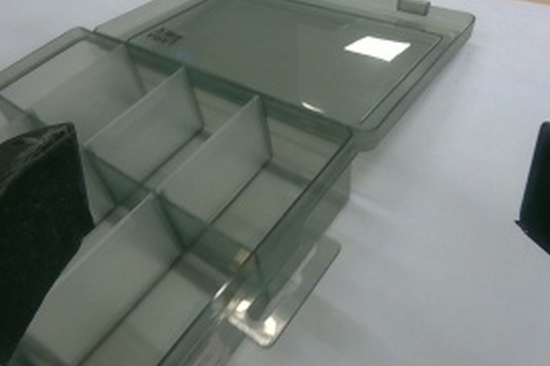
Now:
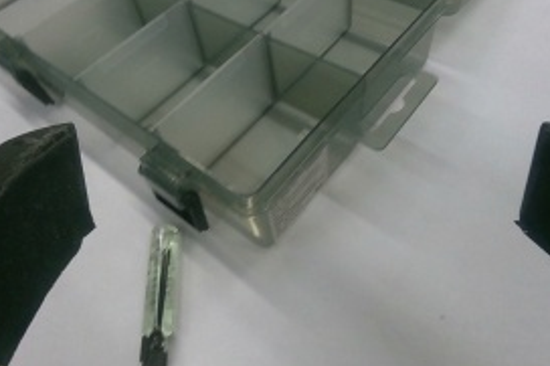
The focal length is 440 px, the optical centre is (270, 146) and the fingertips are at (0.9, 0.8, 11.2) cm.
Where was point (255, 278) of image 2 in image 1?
out of view
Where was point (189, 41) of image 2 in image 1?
[96, 183]
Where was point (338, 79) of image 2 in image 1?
[231, 250]
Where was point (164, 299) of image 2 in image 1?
out of view
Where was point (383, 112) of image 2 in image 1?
[277, 291]
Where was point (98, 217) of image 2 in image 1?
out of view
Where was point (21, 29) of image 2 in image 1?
out of view
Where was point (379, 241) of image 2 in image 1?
out of view
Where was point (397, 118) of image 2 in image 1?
[292, 300]
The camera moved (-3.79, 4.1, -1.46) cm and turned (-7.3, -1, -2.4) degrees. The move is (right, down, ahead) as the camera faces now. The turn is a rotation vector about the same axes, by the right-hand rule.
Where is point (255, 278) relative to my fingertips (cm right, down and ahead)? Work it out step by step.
Match in image 1: out of view, so can't triangulate
Depth ~ 16.0 cm
Right of the camera = (x - centre x) * depth / focal length = (255 - 270) * 16.0 / 440 = -0.5 cm
Down from the camera = (y - centre y) * depth / focal length = (278 - 146) * 16.0 / 440 = 4.8 cm
From the fingertips = (right, down, depth) - fingertips = (-0.5, 4.8, 16.0) - (0.9, 0.8, 11.2) = (-1.4, 4.0, 4.8) cm
Between the fingers? no
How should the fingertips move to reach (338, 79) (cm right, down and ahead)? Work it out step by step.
Match in image 1: (231, 250)
Lens distortion: small
With the camera's turn undone = (231, 250) rotated by (7.3, 1, 2.4) degrees = (236, 191)
Shift in y = 191 - 79 = 112 px
Pixels from centre = 191 - 146 = 45 px
Depth = (focal length * move down - pixels from centre * move ahead) / shift = (440 * 4.1 - 45 * (-1.46)) / 112 = (1804 - (-65.7)) / 112 = 1869.7 / 112 = 16.7 cm
Right of the camera = (x - centre x) * depth / focal length = (338 - 270) * 16.7 / 440 = 2.6 cm
Down from the camera = (y - centre y) * depth / focal length = (79 - 146) * 16.7 / 440 = -2.5 cm
From the fingertips = (right, down, depth) - fingertips = (2.6, -2.5, 16.7) - (0.9, 0.8, 11.2) = (1.7, -3.3, 5.5) cm
Between the fingers? no
